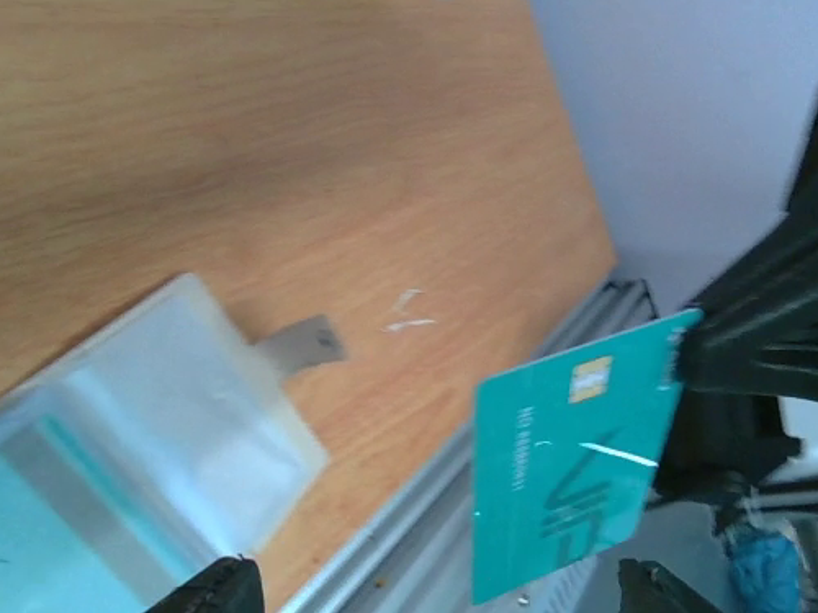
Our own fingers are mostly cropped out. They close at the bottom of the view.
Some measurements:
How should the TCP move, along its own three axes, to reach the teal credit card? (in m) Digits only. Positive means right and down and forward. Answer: +0.029, +0.000, +0.049
